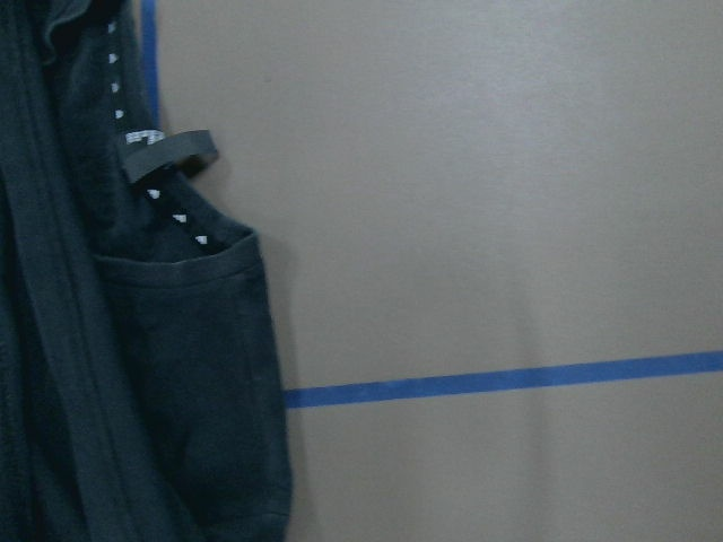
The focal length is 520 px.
<question>Give the depth of the small neck label at (170,153) relative to the camera. In m, please. A rough figure will do.</question>
<answer>approx. 0.30 m</answer>
<question>From where this photo was taken, how far away is pixel (184,428) in m? A rough figure will do.</question>
<answer>approx. 0.28 m</answer>
<question>How far is pixel (307,177) located from the small neck label at (170,153) in m? A rough figure will do.</question>
<answer>approx. 0.08 m</answer>
<question>What is the distance between the camera and pixel (260,295) in m? A rough figure will do.</question>
<answer>approx. 0.28 m</answer>
<question>Can you tell how far pixel (650,289) is from the camera in m? A rough figure will do.</question>
<answer>approx. 0.27 m</answer>
<question>Check whether the distance from the camera to pixel (514,110) exceeds 0.1 m.</question>
<answer>yep</answer>
<question>Pixel (27,286) — depth in m? A rough figure will do.</question>
<answer>approx. 0.29 m</answer>
<question>how far between pixel (184,428) and pixel (69,204)
In m, please. A rough figure will do.</question>
<answer>approx. 0.14 m</answer>
